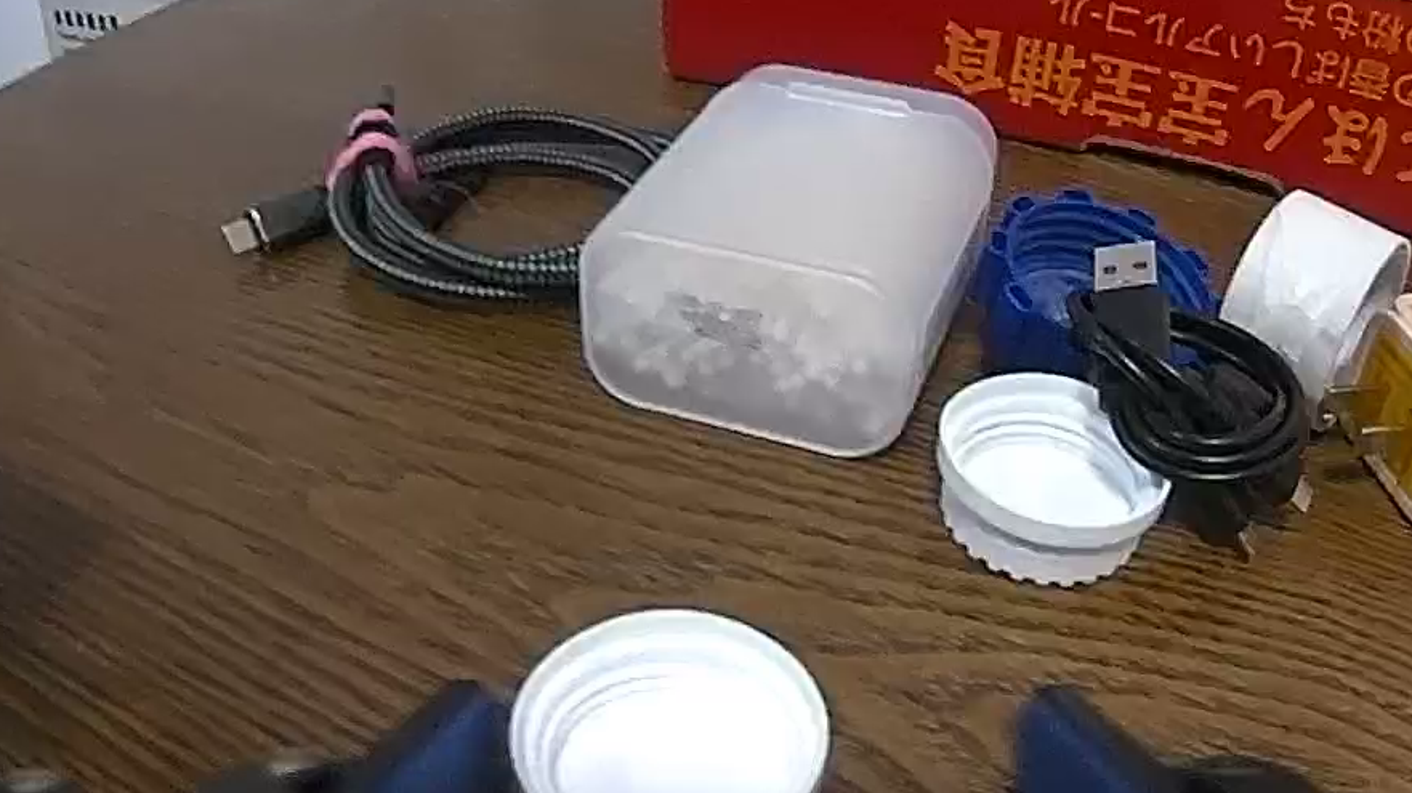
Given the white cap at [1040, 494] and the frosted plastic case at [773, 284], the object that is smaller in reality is the white cap.
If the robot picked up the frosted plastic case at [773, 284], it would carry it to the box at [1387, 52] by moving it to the right in the frame.
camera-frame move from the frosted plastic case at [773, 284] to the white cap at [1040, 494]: 4 centimetres to the right, 4 centimetres down and 1 centimetre back
